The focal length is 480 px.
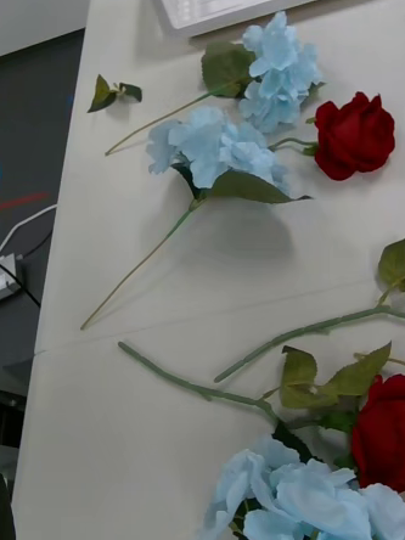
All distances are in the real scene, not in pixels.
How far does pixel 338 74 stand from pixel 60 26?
2304 millimetres

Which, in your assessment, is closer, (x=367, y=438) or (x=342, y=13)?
(x=367, y=438)

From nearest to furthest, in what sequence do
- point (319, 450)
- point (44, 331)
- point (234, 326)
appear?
point (319, 450)
point (234, 326)
point (44, 331)

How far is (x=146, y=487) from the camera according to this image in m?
0.413

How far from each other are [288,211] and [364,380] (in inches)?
8.45

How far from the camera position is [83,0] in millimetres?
2356

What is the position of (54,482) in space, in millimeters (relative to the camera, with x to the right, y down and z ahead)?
(-134, 192, 440)

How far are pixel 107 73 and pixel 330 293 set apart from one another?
57.2 cm

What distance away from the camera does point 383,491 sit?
30.8cm

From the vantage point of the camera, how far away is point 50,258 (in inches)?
23.54

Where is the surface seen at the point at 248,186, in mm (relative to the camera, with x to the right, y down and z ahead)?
(44, -80, 457)

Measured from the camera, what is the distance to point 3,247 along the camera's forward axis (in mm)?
1781

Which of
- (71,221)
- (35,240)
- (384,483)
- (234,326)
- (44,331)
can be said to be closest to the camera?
(384,483)

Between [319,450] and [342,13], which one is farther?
[342,13]

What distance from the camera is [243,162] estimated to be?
478 mm

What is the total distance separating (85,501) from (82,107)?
0.586 meters

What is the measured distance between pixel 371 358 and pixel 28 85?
8.097ft

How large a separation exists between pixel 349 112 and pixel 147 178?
26.6cm

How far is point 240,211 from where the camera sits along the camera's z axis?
549 millimetres

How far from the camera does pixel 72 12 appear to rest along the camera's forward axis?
240.5 cm

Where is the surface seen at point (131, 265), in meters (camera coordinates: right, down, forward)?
(-0.081, -0.005, 0.552)

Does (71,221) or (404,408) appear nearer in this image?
(404,408)

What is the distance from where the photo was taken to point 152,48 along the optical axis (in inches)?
31.71
